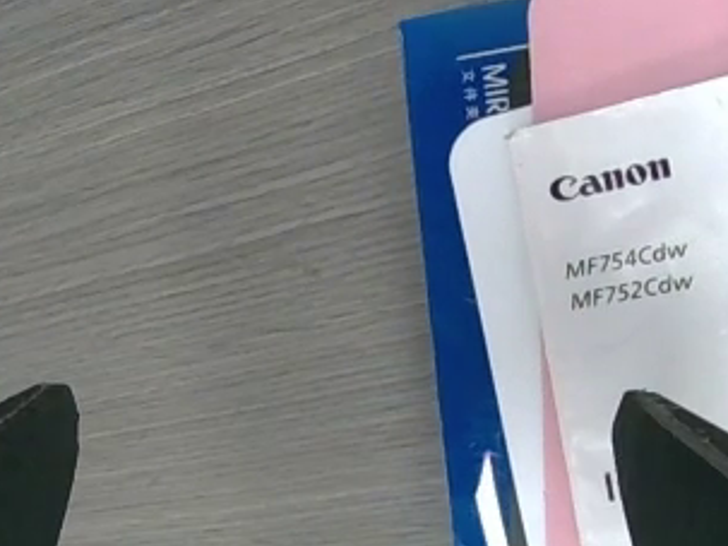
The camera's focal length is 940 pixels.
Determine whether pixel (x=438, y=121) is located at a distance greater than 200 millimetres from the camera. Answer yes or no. yes
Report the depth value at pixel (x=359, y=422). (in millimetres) 284 millimetres
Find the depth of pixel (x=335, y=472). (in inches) 11.3 inches
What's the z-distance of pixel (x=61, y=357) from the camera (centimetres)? 32.7 centimetres
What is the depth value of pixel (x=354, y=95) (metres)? 0.288 metres
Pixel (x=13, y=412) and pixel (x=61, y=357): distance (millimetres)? 210 millimetres
